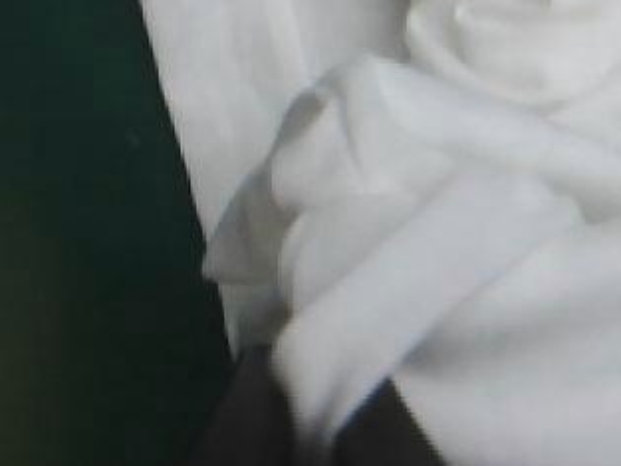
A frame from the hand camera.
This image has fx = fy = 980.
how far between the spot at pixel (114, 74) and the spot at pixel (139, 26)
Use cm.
Roughly 1.2cm in a straight line.
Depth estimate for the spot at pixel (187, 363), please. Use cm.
22.1cm.
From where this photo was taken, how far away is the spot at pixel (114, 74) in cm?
About 21.9cm.
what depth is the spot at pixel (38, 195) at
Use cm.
About 21.9cm.
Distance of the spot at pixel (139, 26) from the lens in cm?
Maybe 21.8cm.
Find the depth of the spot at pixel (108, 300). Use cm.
Roughly 22.0cm.
